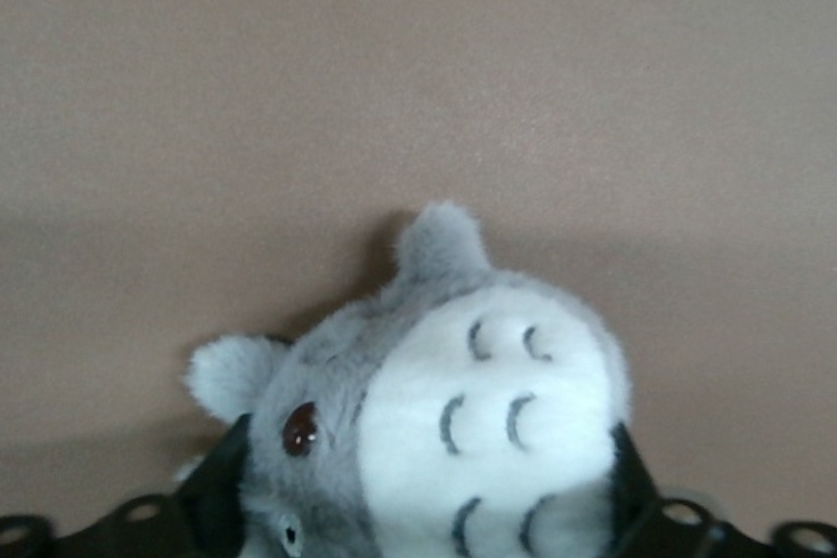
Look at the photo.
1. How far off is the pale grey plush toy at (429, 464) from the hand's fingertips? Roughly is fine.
Around 54 mm, I'd say.
